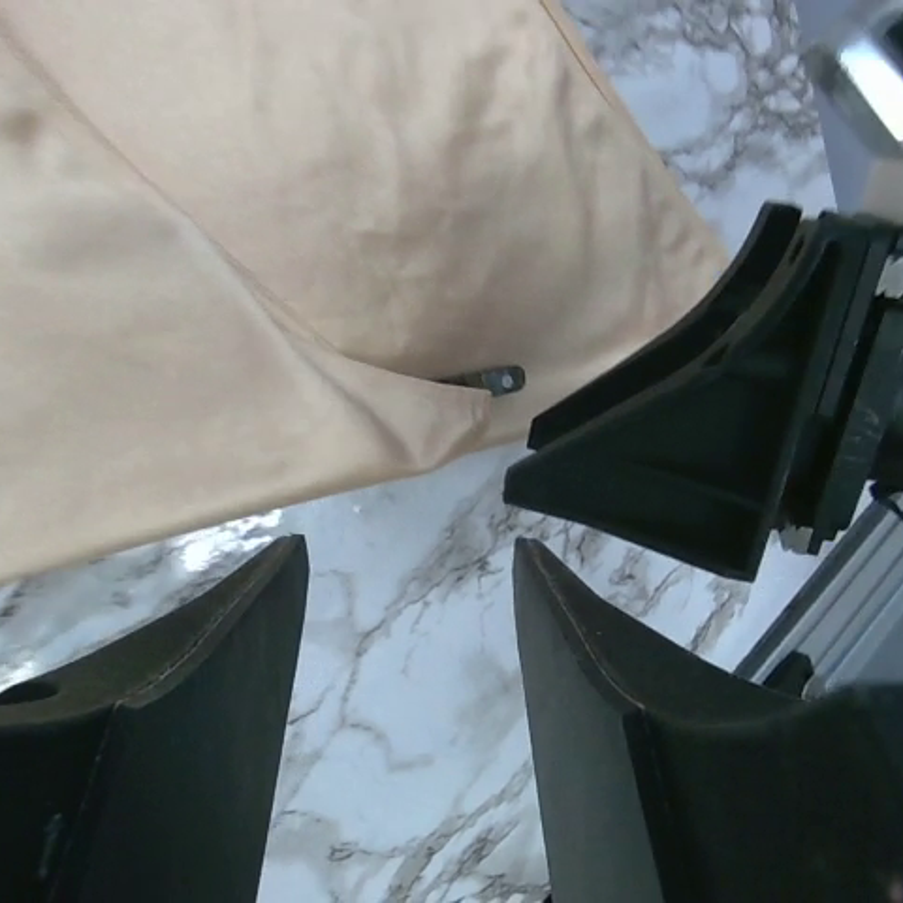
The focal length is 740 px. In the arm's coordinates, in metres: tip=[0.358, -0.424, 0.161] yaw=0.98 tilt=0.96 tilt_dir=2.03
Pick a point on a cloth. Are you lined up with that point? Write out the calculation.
Cloth: at (168, 253)
Going straight down, the gripper lands at: (196, 488)
Gap right in the picture ≈ -0.008 m
Gap up in the picture ≈ 0.082 m
Picture right, in the arm's axes = (cos(yaw), sin(yaw)) = (cos(0.98), sin(0.98)) = (0.557, 0.830)
Picture up, in the arm's axes = (-sin(yaw), cos(yaw)) = (-0.830, 0.557)
Move = gap right × picture right + gap up × picture up = -0.008 × (0.557, 0.830) + 0.082 × (-0.830, 0.557) = (-0.073, 0.039) m
New position = tip + move = (0.358, -0.424) + (-0.073, 0.039) = (0.285, -0.385) m
Length of the move = √((-0.073)² + 0.039²) = 0.083 m
Lined up (within 0.02 m)? 0.083 ≥ 0.02, so no
